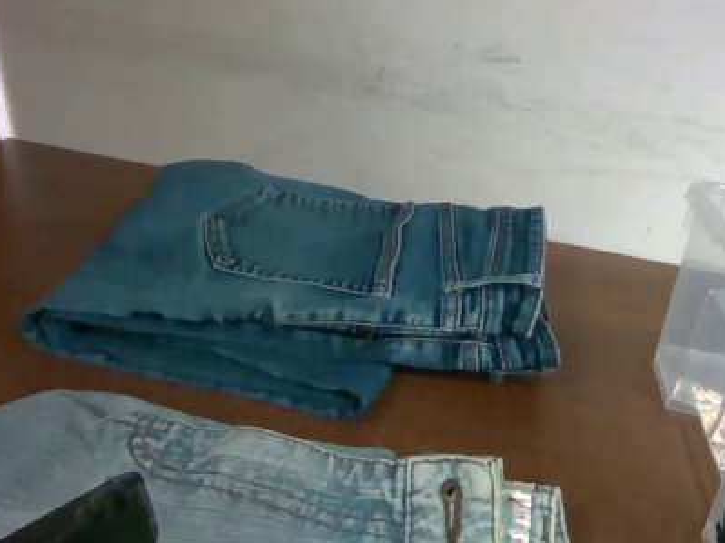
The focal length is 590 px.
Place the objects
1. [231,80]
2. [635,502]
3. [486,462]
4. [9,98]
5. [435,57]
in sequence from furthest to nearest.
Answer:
[9,98] → [231,80] → [435,57] → [635,502] → [486,462]

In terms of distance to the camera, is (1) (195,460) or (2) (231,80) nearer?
(1) (195,460)

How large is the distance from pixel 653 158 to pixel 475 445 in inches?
14.27

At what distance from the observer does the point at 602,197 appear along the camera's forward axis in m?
0.568

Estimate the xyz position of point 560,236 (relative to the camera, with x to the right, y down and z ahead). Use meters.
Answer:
(0.208, -0.036, 0.598)

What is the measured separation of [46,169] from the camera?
2.113 ft

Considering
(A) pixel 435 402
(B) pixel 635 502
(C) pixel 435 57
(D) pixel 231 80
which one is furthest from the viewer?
(D) pixel 231 80

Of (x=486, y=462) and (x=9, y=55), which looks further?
(x=9, y=55)

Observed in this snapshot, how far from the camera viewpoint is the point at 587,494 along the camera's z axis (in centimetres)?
30.8

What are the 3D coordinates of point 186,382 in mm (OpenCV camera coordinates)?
(-103, 66, 365)

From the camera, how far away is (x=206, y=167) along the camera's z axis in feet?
1.746

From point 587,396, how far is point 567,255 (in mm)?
226

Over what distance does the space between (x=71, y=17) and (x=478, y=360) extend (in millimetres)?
544

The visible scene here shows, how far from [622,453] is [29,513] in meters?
0.304

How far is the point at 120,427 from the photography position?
29.3 centimetres

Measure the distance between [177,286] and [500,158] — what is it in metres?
0.337

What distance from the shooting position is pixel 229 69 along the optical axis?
616mm

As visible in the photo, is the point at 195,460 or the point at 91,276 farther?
the point at 91,276

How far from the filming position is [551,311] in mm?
477

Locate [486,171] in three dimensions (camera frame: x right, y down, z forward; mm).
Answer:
(126, -101, 590)

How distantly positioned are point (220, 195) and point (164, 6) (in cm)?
23.4

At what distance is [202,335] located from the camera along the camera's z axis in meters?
0.374

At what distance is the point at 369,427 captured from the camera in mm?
345
